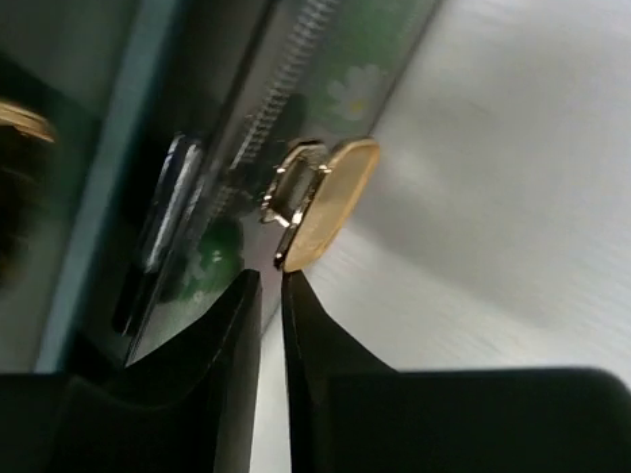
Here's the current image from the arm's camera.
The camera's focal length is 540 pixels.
farther from lens, the spot at pixel 497,97 or the spot at pixel 389,364 ... The spot at pixel 497,97.
nearest pick (the spot at pixel 196,368, the spot at pixel 612,102) ... The spot at pixel 196,368.
depth at the spot at pixel 341,322 ... 102 mm.
measured distance the spot at pixel 196,368 to the spot at pixel 341,322 ... 29 mm.
the spot at pixel 538,227 depth ... 151 mm.
